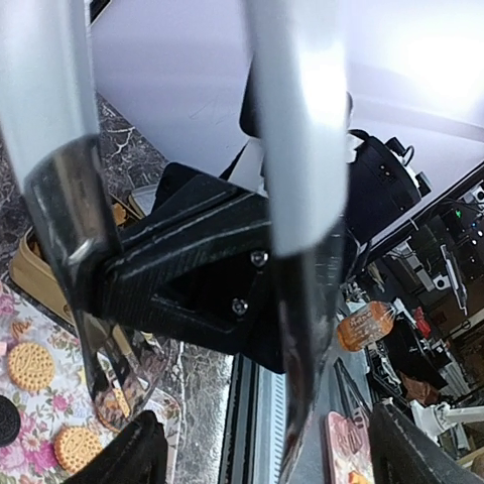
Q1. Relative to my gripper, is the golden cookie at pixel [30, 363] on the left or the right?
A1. left

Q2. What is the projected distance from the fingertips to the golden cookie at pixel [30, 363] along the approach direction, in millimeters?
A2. 129 millimeters

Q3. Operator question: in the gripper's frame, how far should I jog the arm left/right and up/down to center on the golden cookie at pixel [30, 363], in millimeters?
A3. left by 218 millimeters; down by 121 millimeters

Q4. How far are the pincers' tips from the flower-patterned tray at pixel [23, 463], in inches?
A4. 10.6 inches

